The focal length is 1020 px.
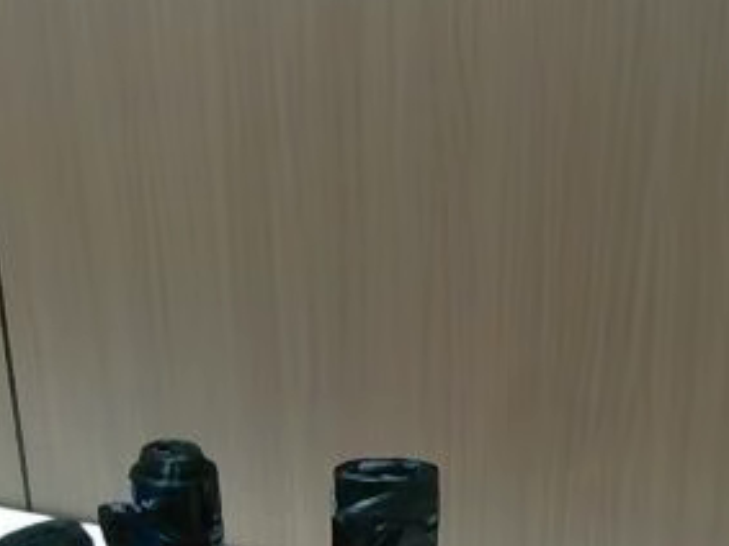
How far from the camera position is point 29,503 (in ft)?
2.486

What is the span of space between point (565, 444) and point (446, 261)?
129mm

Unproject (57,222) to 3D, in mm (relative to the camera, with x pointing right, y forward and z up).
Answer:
(-200, 689, 32)

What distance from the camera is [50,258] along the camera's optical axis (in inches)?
27.49

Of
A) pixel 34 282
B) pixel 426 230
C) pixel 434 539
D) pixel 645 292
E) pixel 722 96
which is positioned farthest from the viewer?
pixel 34 282

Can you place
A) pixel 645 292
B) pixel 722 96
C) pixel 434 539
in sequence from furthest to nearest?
pixel 645 292, pixel 722 96, pixel 434 539

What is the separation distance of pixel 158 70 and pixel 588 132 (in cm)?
26.4

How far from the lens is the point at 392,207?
1.957 ft

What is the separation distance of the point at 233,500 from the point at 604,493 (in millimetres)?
254

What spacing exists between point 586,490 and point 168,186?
31.8 cm

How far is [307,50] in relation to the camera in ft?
1.950

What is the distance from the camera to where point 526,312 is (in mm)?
580

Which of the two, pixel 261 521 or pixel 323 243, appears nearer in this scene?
pixel 323 243

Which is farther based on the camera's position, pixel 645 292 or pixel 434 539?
pixel 645 292

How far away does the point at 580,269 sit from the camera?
22.12 inches

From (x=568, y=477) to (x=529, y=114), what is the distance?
0.214 meters

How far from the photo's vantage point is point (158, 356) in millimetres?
684

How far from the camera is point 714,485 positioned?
1.838 feet

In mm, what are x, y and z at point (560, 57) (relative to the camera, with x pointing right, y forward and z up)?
(104, 540, 113)

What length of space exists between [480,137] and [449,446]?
0.190 metres

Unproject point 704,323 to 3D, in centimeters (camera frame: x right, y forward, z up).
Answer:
(18.6, 54.1, -2.7)

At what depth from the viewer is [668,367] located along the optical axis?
55.4 centimetres
